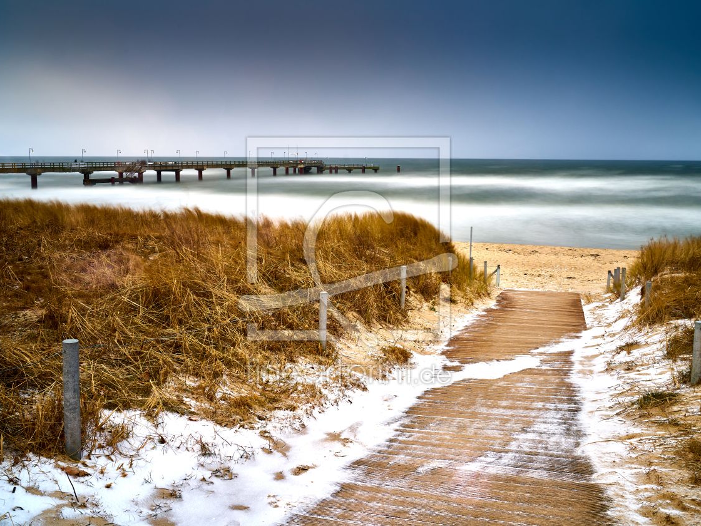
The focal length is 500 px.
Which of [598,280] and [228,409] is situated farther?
[598,280]

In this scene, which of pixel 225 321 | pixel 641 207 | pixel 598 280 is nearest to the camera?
pixel 225 321

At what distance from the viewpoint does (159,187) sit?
50.9 meters

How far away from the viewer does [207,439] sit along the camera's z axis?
4587 millimetres

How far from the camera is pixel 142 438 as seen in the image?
4.33 meters

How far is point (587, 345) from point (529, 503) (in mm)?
5345

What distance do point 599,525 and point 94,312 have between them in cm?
573

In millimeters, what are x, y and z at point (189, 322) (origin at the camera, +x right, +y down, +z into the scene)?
(-2091, 767, 6529)

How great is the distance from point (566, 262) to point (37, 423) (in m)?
25.9

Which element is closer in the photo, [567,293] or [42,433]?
[42,433]

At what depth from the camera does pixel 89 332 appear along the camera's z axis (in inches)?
227

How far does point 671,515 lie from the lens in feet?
11.5

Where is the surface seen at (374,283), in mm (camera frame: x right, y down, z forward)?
(457, 399, 9581)

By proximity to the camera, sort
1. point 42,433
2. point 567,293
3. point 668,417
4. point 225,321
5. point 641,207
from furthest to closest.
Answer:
point 641,207 > point 567,293 > point 225,321 > point 668,417 > point 42,433

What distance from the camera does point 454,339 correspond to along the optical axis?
8994 mm

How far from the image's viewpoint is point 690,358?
6001 mm

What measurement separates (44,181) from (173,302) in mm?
51828

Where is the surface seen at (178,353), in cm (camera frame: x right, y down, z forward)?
(-202, 106, 591)

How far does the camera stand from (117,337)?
576 cm

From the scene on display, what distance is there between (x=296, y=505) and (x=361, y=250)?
7361mm

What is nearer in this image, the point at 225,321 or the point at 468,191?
the point at 225,321

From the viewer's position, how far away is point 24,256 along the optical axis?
8.86 m

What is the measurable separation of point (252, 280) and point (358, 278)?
7.51 ft
